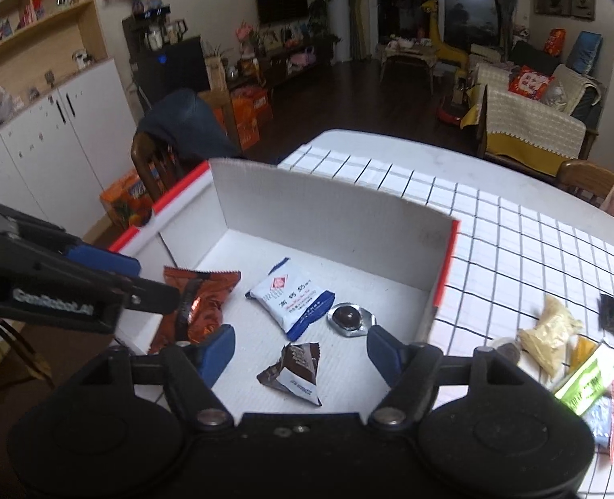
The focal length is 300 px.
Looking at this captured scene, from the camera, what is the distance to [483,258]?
330 mm

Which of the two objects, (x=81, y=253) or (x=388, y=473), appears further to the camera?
(x=81, y=253)

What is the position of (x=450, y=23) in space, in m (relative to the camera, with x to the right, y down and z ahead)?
(2.095, -3.322, 3.064)

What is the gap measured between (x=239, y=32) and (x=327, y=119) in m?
1.445

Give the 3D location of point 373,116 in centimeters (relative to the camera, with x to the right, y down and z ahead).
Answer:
(56.4, -112.5, 231.5)

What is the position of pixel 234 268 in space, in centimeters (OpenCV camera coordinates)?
(-8.6, 2.2, 35.0)

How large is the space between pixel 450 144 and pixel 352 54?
2991 millimetres

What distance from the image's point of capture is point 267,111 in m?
2.315

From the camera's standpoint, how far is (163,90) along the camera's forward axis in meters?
1.668

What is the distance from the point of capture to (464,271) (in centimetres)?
32.2

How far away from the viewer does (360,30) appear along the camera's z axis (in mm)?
3606

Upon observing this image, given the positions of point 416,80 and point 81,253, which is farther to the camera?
point 416,80

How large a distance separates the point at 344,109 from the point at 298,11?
202.5cm

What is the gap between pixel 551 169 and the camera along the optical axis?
1.371 metres

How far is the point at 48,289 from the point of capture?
7.4 centimetres

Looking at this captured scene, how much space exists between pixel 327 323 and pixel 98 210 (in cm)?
184.3

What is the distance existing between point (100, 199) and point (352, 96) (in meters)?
2.423

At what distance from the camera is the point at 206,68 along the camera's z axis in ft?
6.238

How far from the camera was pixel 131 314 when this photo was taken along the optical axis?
0.277m

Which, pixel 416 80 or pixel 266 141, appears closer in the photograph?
pixel 266 141

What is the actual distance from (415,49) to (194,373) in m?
3.626

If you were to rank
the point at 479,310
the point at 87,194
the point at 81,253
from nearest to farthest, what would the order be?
the point at 81,253
the point at 479,310
the point at 87,194

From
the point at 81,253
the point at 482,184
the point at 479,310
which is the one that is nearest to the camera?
the point at 81,253
